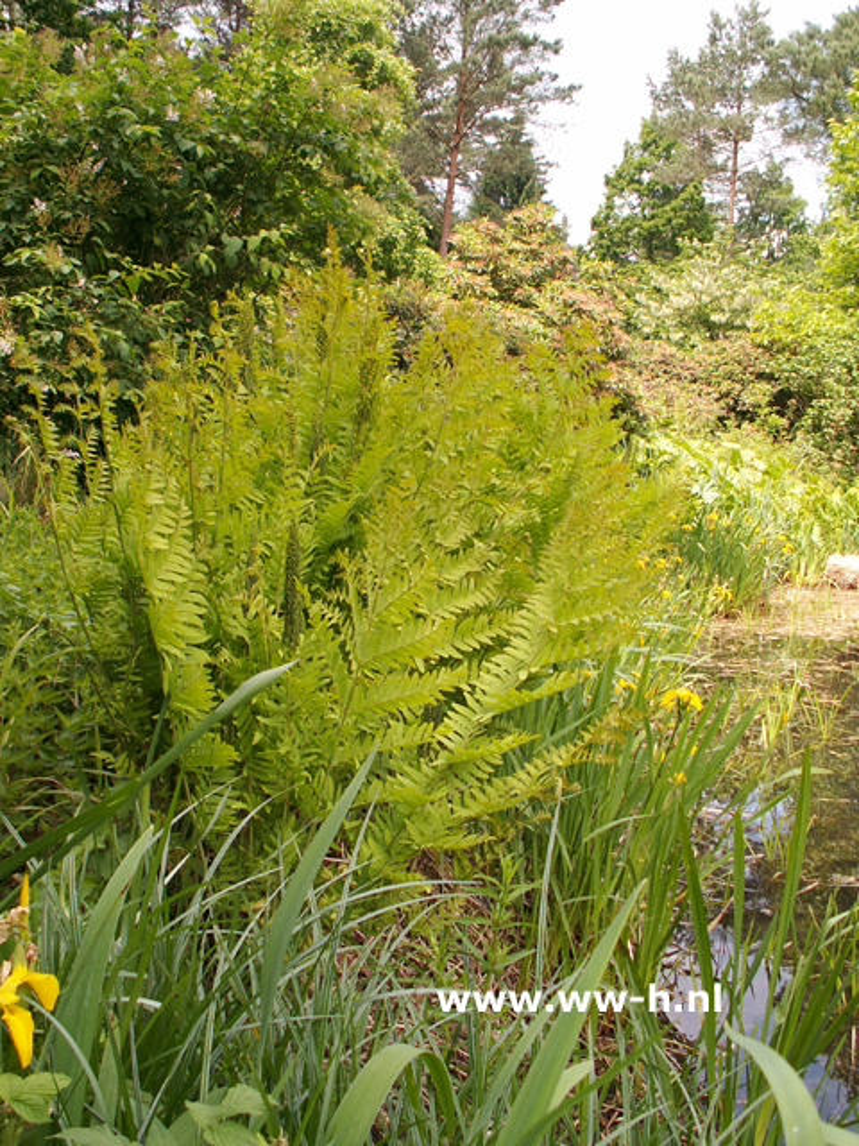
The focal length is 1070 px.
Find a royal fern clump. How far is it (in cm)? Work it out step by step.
Location: (349, 559)
Edge pixels: (54, 532), (645, 586)
Size in pixels = √((645 - 54)² + (586 - 532)²) = 593 px
True size ≈ 166.5 cm
Distance from the camera = focal length · true size / size in pixels = 1070 · 166.5 / 593 = 300.4 cm
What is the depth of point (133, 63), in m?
4.534
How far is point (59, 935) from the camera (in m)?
2.705
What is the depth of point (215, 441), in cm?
301.8
